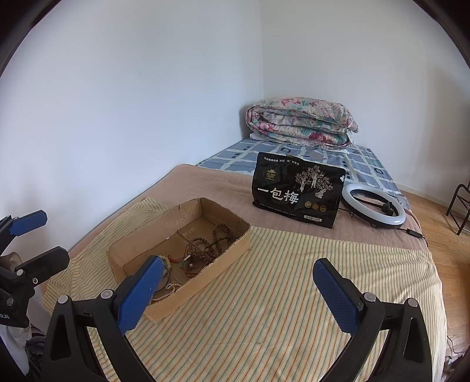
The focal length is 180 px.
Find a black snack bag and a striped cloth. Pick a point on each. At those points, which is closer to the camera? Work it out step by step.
Black snack bag: pixel (297, 189), depth ≈ 43.8 cm
Striped cloth: pixel (261, 321), depth ≈ 24.0 cm
Depths: 24.0 < 43.8
Closer: striped cloth
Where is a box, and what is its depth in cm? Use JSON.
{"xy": [167, 235], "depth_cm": 39.6}
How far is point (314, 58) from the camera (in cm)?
105.1
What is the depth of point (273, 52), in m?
1.158
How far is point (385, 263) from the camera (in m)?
0.292
